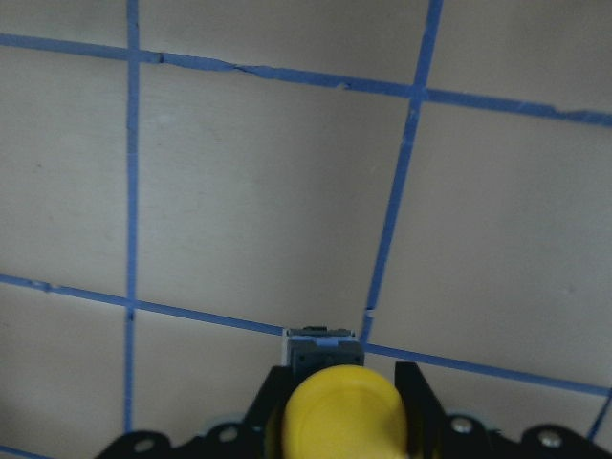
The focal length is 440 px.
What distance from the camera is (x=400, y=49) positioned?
347mm

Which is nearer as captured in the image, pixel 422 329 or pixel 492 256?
pixel 492 256

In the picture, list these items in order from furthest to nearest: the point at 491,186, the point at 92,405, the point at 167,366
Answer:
1. the point at 92,405
2. the point at 167,366
3. the point at 491,186

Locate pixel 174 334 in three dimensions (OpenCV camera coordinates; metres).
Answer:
(-0.141, 0.110, 0.474)

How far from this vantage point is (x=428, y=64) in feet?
1.144

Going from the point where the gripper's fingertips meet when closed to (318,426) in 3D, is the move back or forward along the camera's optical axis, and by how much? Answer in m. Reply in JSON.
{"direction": "back", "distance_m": 0.027}

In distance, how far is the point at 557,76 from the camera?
33.9 centimetres

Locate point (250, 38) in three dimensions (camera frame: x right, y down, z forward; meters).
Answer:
(-0.046, -0.156, 0.359)

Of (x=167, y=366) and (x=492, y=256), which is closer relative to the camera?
(x=492, y=256)

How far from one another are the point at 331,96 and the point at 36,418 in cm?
52.4

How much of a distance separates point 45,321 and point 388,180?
402mm

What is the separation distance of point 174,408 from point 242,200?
0.888 feet

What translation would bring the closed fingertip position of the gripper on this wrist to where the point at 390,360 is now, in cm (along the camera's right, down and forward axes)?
(7.2, 7.3, 29.0)

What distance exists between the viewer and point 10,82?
399 mm

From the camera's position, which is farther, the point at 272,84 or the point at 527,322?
the point at 527,322

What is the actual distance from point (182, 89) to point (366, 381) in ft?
1.045

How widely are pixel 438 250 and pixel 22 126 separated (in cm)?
40.1

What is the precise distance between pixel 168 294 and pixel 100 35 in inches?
9.70

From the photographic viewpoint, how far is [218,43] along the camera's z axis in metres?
0.364

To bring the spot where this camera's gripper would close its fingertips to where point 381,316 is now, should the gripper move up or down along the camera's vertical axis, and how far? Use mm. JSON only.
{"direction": "down", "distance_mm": 26}

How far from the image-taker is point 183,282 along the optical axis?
450 millimetres

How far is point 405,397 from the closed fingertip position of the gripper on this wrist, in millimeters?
29

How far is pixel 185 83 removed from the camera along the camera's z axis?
1.243 ft

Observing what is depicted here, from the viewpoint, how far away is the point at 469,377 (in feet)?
1.465

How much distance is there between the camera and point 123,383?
0.507 m

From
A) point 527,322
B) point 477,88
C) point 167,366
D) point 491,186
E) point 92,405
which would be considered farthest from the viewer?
point 92,405

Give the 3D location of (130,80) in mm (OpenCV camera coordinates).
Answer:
(-153, -130, 384)
